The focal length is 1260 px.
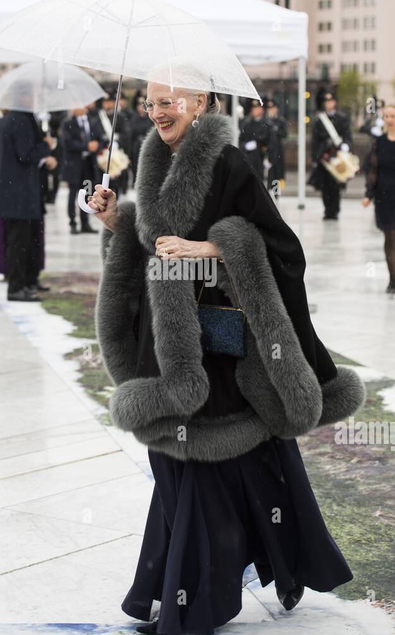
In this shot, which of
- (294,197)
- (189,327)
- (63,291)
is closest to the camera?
(189,327)

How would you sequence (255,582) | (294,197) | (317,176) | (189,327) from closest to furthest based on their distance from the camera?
(189,327)
(255,582)
(317,176)
(294,197)

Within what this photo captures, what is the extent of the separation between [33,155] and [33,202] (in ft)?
1.34

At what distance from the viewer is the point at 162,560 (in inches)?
157

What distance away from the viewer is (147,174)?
3934 millimetres

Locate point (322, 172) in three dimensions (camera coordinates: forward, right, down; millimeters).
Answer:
(20166, 1989, -2311)

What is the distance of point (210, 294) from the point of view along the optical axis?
3.93 meters

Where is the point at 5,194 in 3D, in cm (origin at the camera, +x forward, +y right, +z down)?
(1103, -167, -107)

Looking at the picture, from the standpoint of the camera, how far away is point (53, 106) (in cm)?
1210

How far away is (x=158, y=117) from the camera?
3838mm

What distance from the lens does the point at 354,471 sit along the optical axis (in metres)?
5.97

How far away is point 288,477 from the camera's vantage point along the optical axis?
401 cm

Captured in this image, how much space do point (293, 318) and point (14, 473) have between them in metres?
2.35

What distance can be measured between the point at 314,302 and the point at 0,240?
3.13 m

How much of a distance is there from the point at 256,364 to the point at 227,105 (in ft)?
86.3

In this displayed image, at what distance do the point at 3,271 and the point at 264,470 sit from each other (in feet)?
29.8

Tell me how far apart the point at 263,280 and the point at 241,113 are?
23.5 metres

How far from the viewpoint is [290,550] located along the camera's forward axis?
405cm

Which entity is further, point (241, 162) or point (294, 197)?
point (294, 197)

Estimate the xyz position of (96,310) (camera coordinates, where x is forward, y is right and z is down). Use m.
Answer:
(4.14, -0.33, -0.02)

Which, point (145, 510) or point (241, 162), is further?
point (145, 510)

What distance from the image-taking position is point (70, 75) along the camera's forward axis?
1280 cm
